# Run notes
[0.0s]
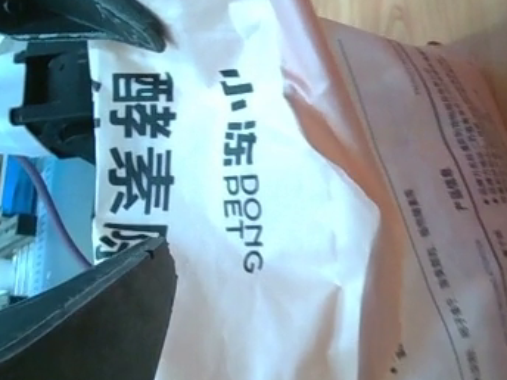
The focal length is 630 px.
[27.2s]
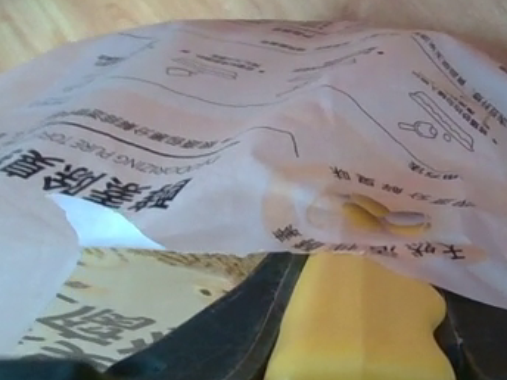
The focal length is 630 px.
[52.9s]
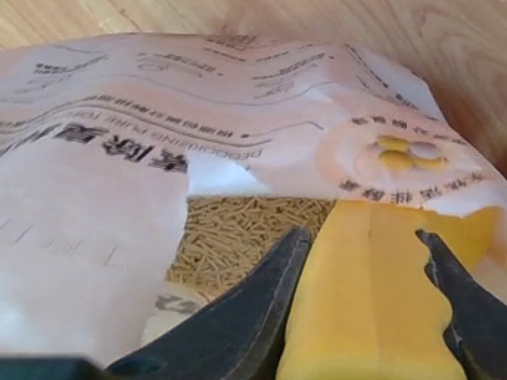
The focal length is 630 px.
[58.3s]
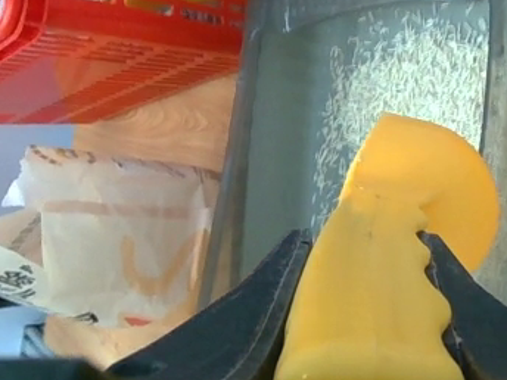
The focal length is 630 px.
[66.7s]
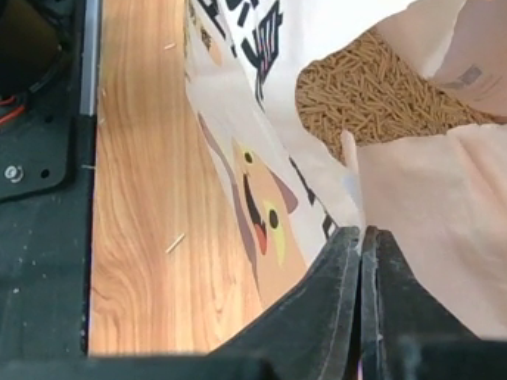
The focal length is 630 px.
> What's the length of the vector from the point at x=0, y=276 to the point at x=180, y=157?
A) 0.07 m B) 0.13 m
B) 0.13 m
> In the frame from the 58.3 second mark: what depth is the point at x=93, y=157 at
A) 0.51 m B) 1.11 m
A) 0.51 m
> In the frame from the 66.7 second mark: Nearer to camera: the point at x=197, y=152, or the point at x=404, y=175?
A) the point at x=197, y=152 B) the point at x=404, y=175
B) the point at x=404, y=175
